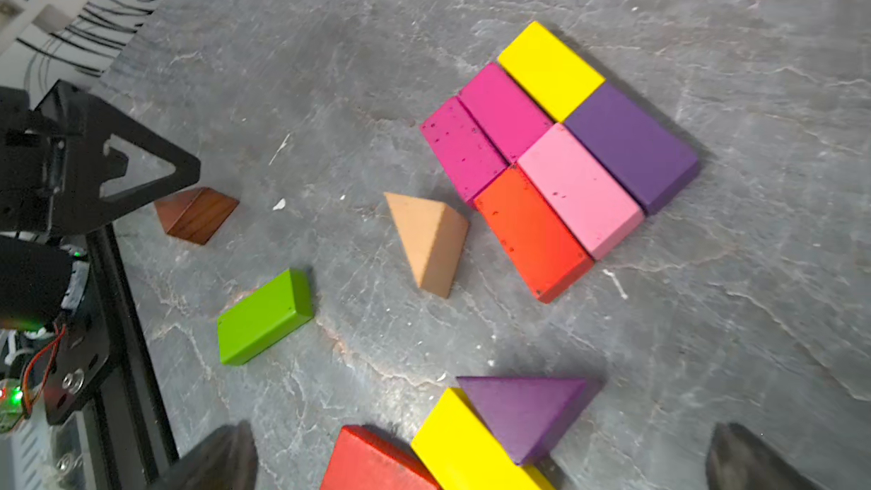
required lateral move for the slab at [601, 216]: right
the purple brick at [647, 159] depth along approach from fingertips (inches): 5.3
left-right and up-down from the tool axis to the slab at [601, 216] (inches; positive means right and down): 2.1, 0.9
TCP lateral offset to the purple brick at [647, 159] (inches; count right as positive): 2.9
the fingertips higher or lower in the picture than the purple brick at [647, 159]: lower
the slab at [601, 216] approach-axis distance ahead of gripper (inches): 4.8
